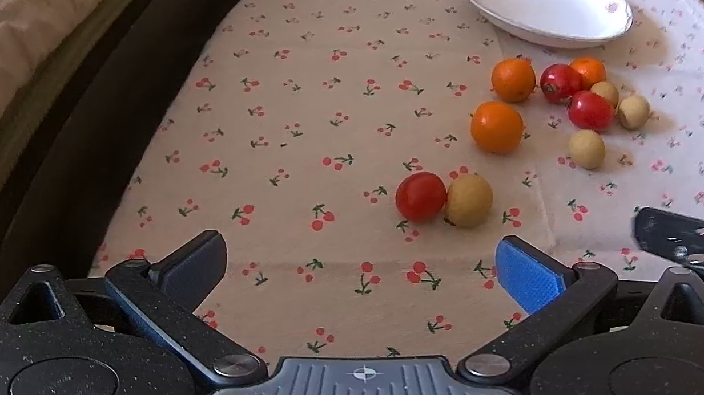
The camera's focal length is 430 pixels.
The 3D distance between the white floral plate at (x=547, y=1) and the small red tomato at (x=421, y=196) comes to 30.7 cm.
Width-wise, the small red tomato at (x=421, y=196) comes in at 3.0 cm.
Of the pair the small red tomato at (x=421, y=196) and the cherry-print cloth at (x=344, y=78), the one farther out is the cherry-print cloth.
